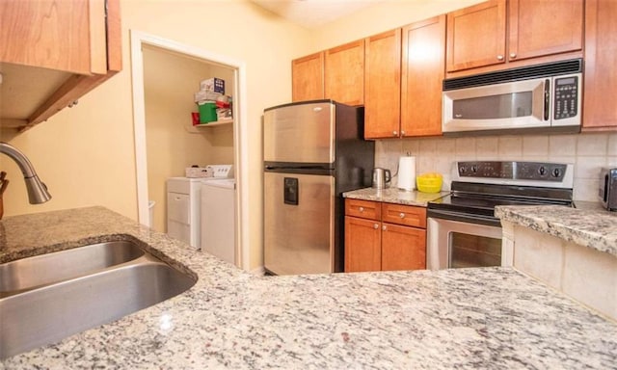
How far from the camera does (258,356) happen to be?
413 mm

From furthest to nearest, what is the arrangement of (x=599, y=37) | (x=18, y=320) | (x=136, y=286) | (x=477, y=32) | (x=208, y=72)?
1. (x=208, y=72)
2. (x=477, y=32)
3. (x=599, y=37)
4. (x=136, y=286)
5. (x=18, y=320)

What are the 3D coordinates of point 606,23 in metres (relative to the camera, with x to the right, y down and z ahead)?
(1.62, -0.88, 1.60)

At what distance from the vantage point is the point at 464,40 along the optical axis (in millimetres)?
2064

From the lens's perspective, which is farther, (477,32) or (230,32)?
(230,32)

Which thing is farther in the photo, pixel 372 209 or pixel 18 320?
pixel 372 209

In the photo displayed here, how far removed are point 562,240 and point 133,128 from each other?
2267 mm

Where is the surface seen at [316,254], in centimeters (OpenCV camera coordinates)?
(7, 58, 246)

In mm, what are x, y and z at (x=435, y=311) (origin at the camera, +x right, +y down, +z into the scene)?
(227, 227, 527)

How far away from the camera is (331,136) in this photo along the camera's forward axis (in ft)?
7.63

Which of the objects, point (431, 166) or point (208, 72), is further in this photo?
point (208, 72)

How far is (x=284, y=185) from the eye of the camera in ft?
8.61

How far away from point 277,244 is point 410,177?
1336mm

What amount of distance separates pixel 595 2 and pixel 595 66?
35cm

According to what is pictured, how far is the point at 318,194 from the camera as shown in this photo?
2.41m

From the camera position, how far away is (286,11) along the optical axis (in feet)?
9.31

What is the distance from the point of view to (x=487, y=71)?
1.98 metres

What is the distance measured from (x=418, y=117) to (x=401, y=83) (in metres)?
0.32

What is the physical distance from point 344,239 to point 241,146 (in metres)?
1.24

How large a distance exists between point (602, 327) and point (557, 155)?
6.53 feet

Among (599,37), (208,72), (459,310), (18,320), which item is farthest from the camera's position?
(208,72)

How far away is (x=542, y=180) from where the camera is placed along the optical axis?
2021mm

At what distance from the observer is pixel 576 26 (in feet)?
5.52
